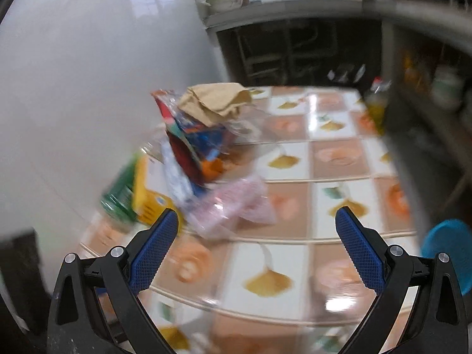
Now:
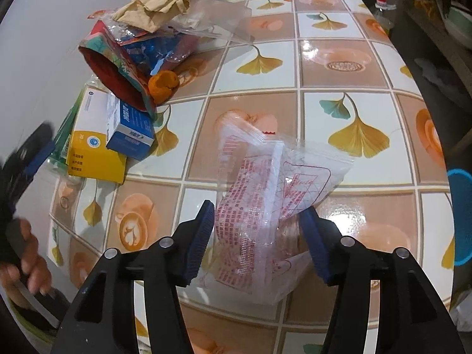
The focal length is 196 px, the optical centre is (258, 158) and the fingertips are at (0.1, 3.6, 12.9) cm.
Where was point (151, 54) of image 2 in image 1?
[204, 142]
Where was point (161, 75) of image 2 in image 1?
[214, 161]
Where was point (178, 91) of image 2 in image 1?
[223, 174]
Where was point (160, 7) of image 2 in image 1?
[218, 110]
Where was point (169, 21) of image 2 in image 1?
[223, 122]
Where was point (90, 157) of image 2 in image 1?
[157, 211]
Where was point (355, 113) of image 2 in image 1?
[346, 195]
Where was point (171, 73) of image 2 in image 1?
[219, 160]
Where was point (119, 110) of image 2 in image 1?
[186, 182]
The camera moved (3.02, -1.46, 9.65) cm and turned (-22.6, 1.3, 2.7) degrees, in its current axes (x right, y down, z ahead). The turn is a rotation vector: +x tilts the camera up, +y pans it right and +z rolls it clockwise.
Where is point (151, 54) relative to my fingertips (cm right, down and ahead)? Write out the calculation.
Match in image 1: (204, 142)
Lens distortion: too large to triangulate
Estimated depth ≈ 19.6 cm
Right of the camera ≈ -13.7 cm
Down from the camera ≈ -13.2 cm
Offset = (right, down, depth) − fingertips = (-13.7, -13.2, 19.6) − (0.1, 3.6, 12.9) = (-13.8, -16.8, 6.7) cm
Between the fingers? no
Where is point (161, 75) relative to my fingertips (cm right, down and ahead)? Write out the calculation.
Match in image 1: (214, 161)
Lens distortion: too large to triangulate
Estimated depth ≈ 20.0 cm
Right of the camera ≈ -11.8 cm
Down from the camera ≈ -10.1 cm
Offset = (right, down, depth) − fingertips = (-11.8, -10.1, 20.0) − (0.1, 3.6, 12.9) = (-11.9, -13.7, 7.1) cm
Between the fingers? no
